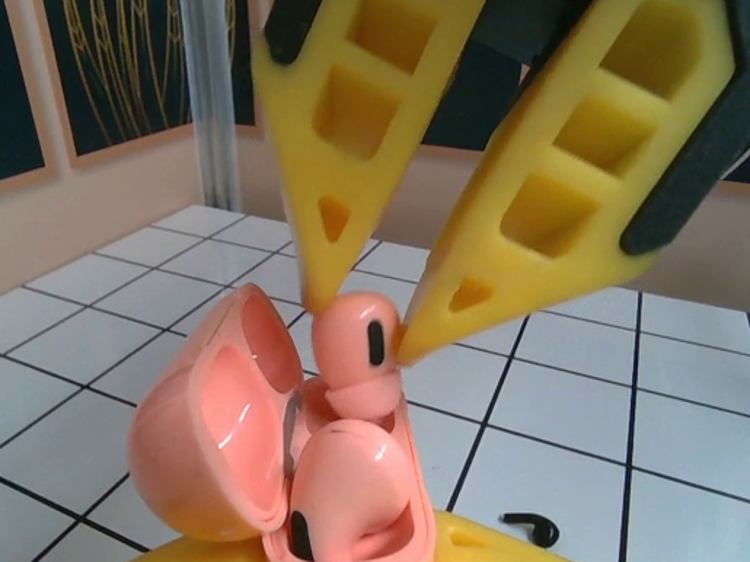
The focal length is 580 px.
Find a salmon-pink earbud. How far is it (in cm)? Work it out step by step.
Position in the image: (353, 482)
Edge pixels: (292, 482), (407, 505)
Size in the image = √((407 − 292)² + (505 − 482)²) = 117 px
Real size ≈ 1.4 cm
Distance = focal length × real size ÷ size in the image = 580 × 1.4 ÷ 117 = 6.9 cm
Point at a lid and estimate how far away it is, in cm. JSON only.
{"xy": [207, 431], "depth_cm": 6.2}
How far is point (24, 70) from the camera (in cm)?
56.3
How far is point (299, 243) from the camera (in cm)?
8.6
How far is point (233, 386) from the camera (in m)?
0.076
